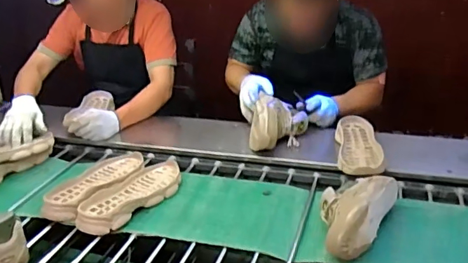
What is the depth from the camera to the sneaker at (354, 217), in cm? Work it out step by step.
Edge pixels: (357, 178), (357, 257)
Actual size parallel to the image plane: about 17.2 cm
Apparent size = 257 - 178 = 79 px
Focal length: about 480 px
Distance = focal length * actual size / apparent size = 480 * 17.2 / 79 = 104.5 cm
